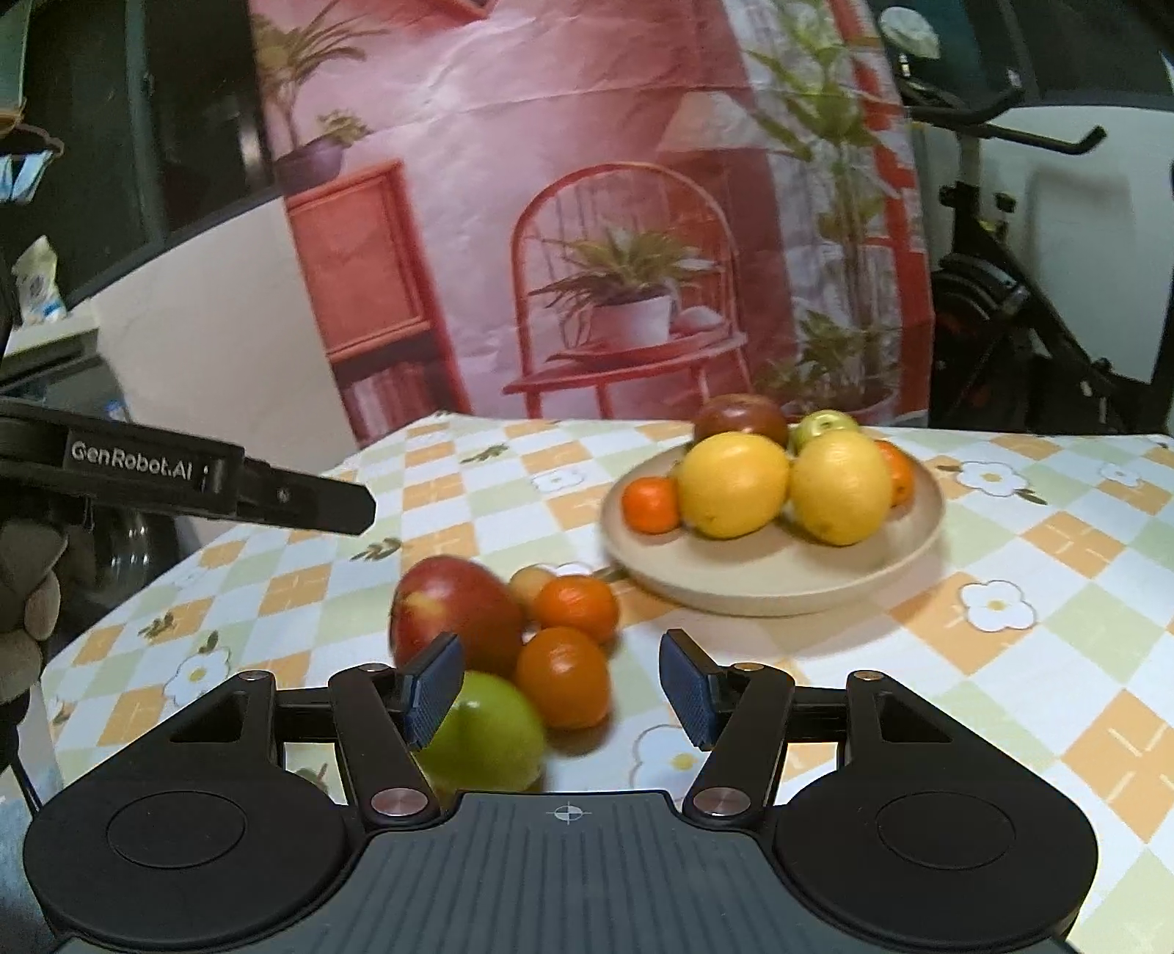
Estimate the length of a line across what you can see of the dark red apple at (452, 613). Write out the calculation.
Real size ≈ 5.6 cm
Edges: (391, 607), (525, 622)
Apparent size = √((525 - 391)² + (622 - 607)²) = 135 px
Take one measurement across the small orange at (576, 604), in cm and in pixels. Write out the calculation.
Real size ≈ 3.7 cm
Edges: (538, 594), (618, 615)
Apparent size = √((618 - 538)² + (615 - 594)²) = 83 px
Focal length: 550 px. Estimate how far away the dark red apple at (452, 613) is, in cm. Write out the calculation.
Distance = focal length · real size / apparent size = 550 · 5.6 / 135 = 22.8 cm
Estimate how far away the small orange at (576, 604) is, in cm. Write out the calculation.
Distance = focal length · real size / apparent size = 550 · 3.7 / 83 = 24.5 cm
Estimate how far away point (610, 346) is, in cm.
93.0
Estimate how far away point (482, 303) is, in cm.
86.2
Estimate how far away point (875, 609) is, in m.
0.219
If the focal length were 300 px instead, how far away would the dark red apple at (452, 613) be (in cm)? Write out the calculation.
Distance = focal length · real size / apparent size = 300 · 5.6 / 135 = 12.4 cm
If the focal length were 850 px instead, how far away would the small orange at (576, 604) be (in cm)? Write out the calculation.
Distance = focal length · real size / apparent size = 850 · 3.7 / 83 = 37.9 cm
